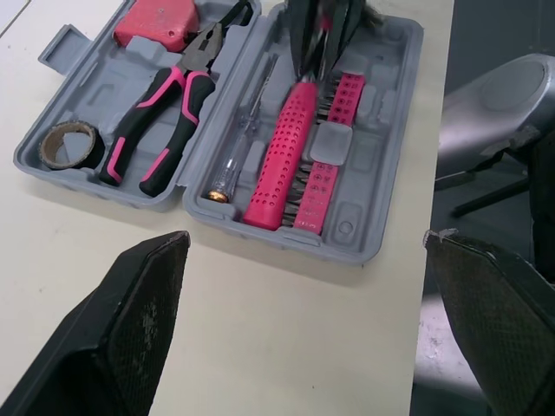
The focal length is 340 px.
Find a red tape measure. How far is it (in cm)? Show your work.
Location: (159, 22)
Edges: (116, 26), (198, 26)
Apparent size = 198 - 116 = 82 px
True size ~ 6.5 cm
Depth = focal length * true size / apparent size = 340 * 6.5 / 82 = 27.0 cm
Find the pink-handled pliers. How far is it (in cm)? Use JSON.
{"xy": [184, 123], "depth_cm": 23.1}
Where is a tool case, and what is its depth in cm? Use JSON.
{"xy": [88, 78], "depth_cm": 25.9}
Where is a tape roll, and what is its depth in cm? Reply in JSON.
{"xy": [71, 146], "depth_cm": 23.8}
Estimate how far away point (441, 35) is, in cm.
26.9
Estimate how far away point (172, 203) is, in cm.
21.7
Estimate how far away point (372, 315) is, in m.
0.188
